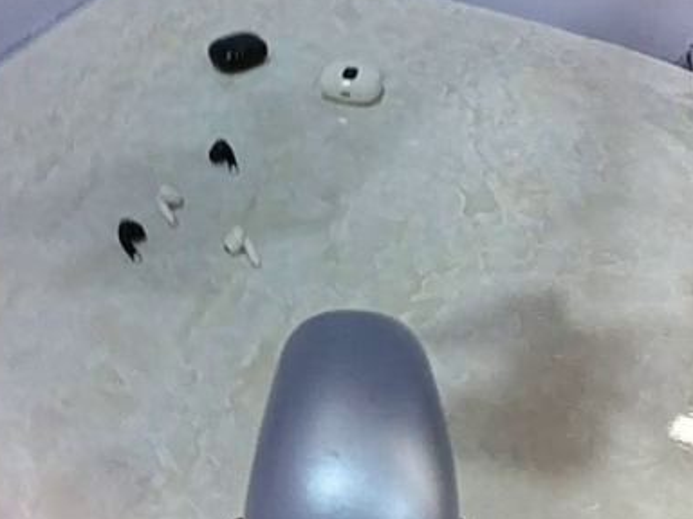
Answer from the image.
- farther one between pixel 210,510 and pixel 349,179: pixel 349,179
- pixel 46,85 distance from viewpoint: 0.533 m
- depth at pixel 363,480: 0.068 m
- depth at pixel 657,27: 0.653 m
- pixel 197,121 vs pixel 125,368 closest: pixel 125,368
